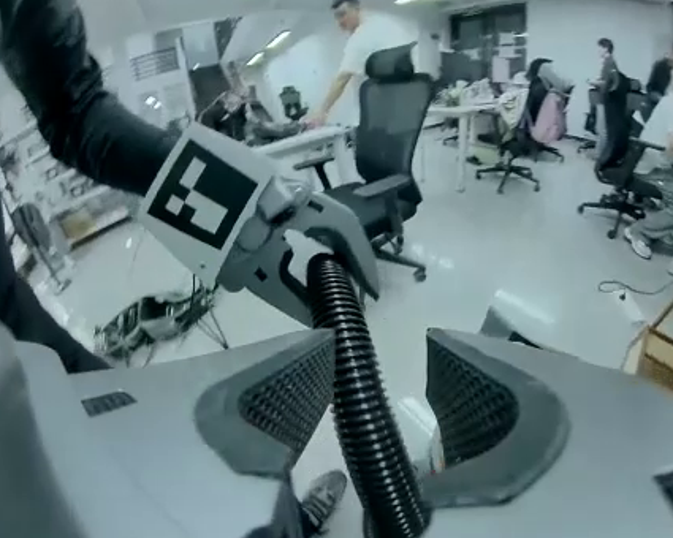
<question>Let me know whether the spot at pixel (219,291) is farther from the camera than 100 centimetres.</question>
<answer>Yes.</answer>
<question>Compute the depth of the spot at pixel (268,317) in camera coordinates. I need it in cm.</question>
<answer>135.6</answer>
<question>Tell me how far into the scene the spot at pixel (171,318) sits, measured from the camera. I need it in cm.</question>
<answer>129.1</answer>
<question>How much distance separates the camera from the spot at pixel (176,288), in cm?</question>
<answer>159.4</answer>
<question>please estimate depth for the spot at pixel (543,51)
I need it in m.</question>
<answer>2.137</answer>
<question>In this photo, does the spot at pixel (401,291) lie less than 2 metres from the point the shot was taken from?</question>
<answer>Yes.</answer>
